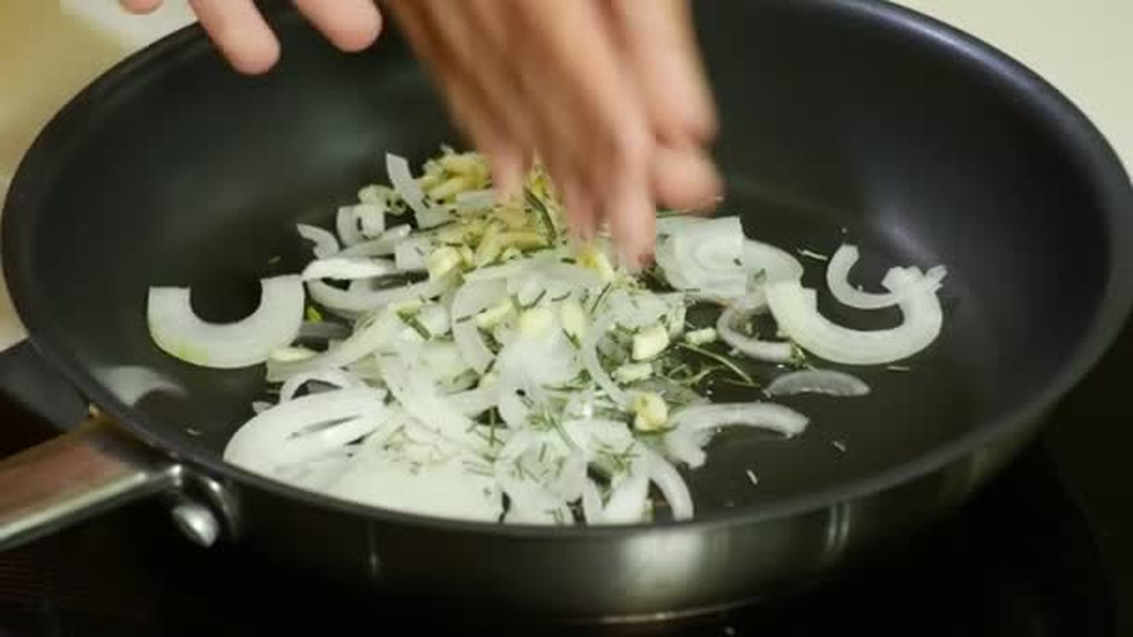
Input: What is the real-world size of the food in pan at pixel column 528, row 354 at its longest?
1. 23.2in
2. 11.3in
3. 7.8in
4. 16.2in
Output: 3.
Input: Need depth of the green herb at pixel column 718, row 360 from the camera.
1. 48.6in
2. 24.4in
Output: 2.
